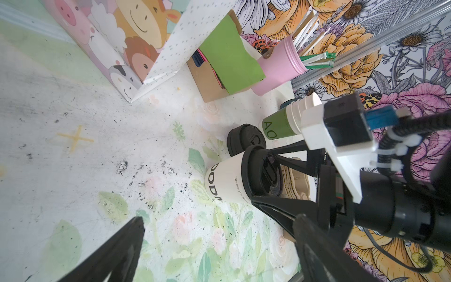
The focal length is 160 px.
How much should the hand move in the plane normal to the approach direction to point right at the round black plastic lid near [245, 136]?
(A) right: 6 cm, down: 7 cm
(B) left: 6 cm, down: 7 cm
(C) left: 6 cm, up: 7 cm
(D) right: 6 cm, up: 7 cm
(A)
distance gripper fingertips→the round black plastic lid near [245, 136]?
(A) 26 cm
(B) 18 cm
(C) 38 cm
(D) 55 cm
(A)
